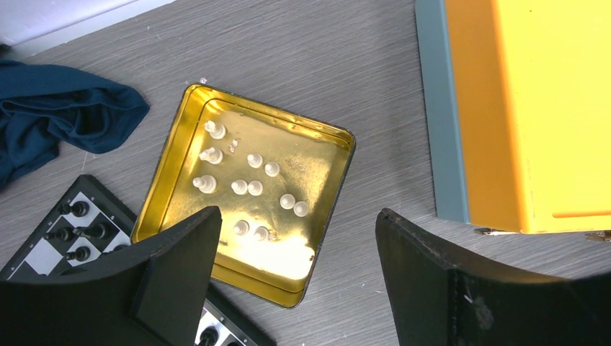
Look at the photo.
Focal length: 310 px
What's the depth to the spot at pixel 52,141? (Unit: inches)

13.7 inches.

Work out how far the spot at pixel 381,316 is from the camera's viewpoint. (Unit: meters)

0.317 meters.

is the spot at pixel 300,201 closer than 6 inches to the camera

Nope.

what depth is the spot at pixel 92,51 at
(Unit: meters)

0.368 meters.

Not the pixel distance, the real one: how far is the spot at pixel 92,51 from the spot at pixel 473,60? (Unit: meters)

0.405 meters.

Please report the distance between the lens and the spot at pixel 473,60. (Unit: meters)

0.216 meters.

